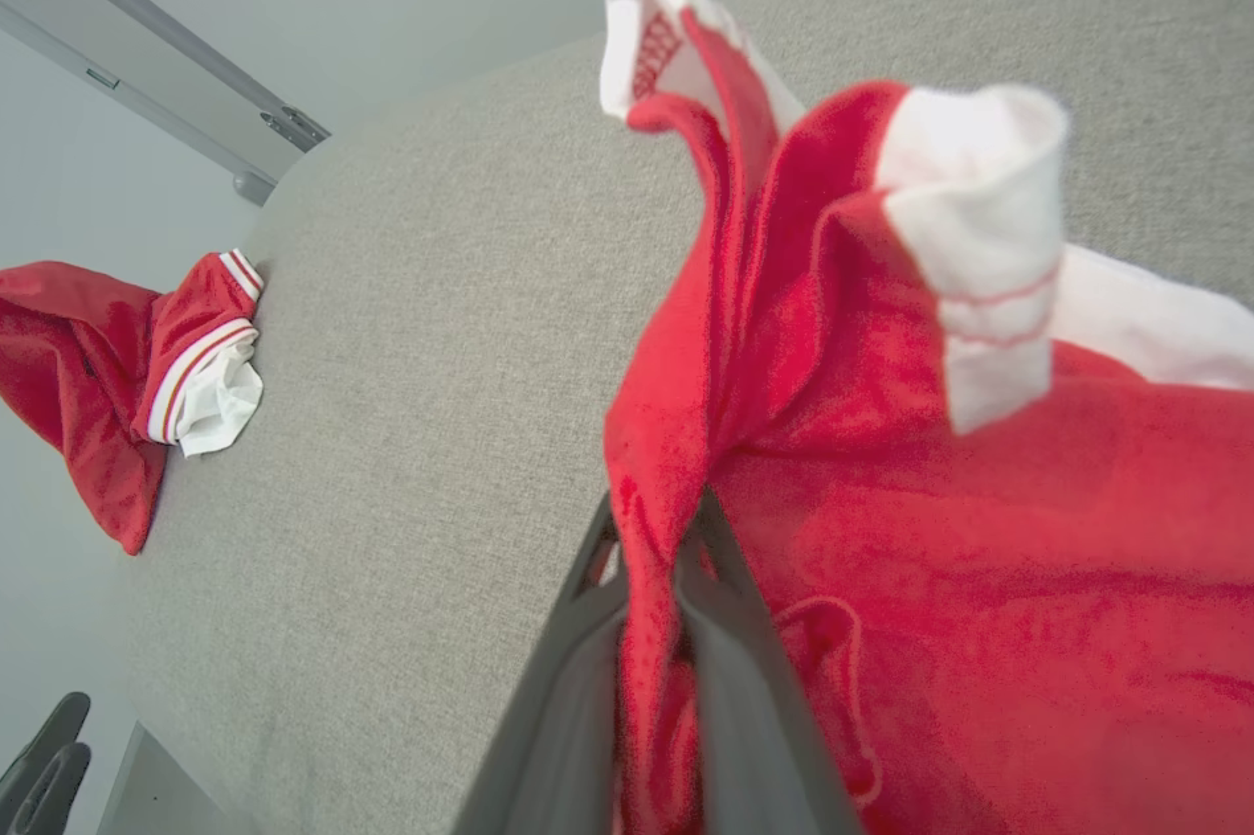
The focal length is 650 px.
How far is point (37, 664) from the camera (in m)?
0.846
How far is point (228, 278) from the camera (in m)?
0.461
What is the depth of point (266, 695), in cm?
32.1
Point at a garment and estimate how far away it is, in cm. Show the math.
Location: (113, 359)
Edges: (36, 431), (252, 267)
Size in the image = √((252 - 36)² + (431 - 267)²) = 271 px
Physical size ≈ 18.3 cm
Depth = focal length · physical size / size in the image = 650 · 18.3 / 271 = 43.9 cm
